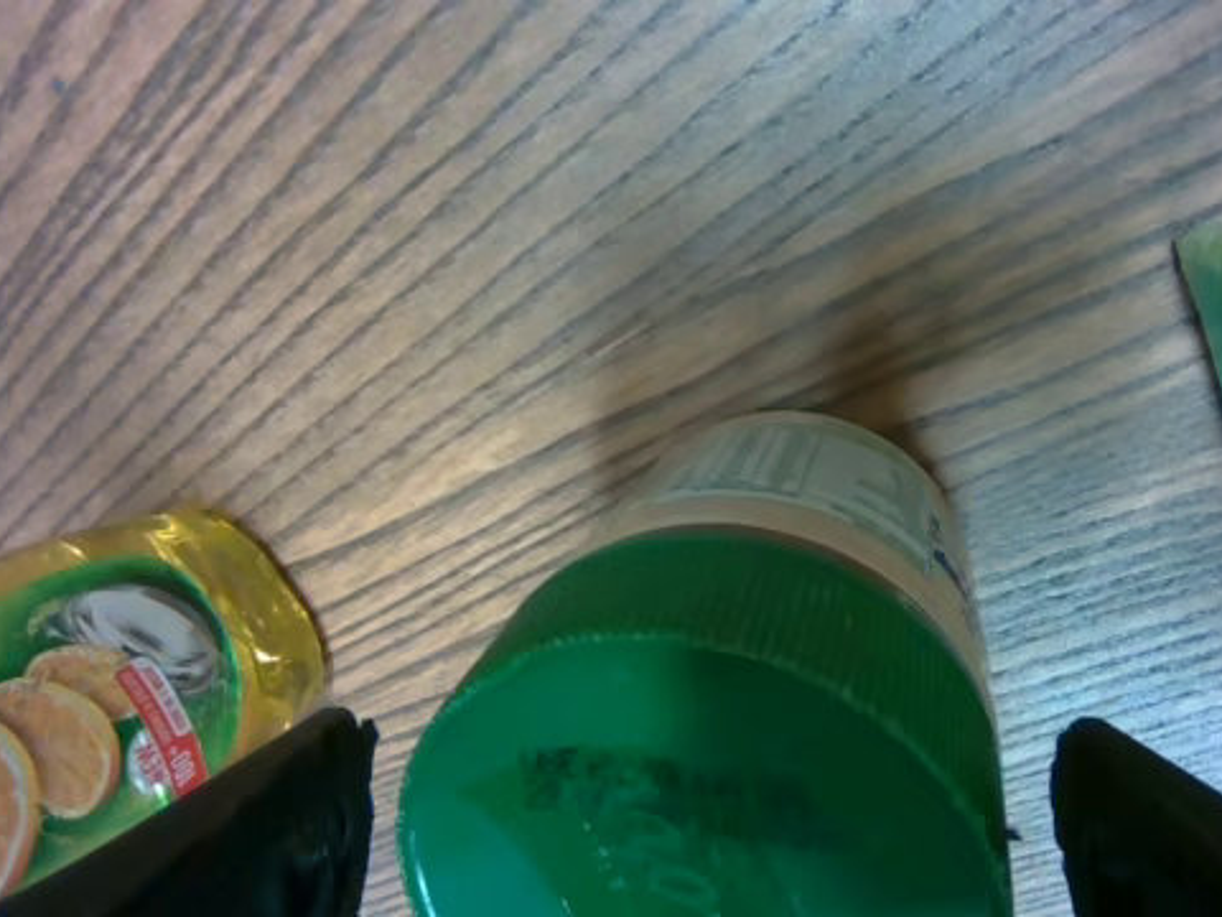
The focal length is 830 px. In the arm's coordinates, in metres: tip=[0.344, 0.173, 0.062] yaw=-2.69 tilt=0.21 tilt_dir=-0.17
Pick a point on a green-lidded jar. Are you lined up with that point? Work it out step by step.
Green-lidded jar: pixel (703, 752)
Spot straight below the gripper: (731, 758)
Offset right in the picture ≈ -0.001 m
Offset up in the picture ≈ 0.010 m
Picture right, in the arm's axes = (cos(yaw), sin(yaw)) = (cos(-2.69), sin(-2.69)) = (-0.900, -0.436)
Picture up, in the arm's axes = (-sin(yaw), cos(yaw)) = (0.436, -0.900)
Move = offset right × picture right + offset up × picture up = -0.001 × (-0.900, -0.436) + 0.010 × (0.436, -0.900) = (0.005, -0.009) m
New position = tip + move = (0.344, 0.173) + (0.005, -0.009) = (0.349, 0.164) m
Length of the move = √(0.005² + (-0.009)²) = 0.010 m
Lined up (within 0.02 m)? 0.010 < 0.02, so yes
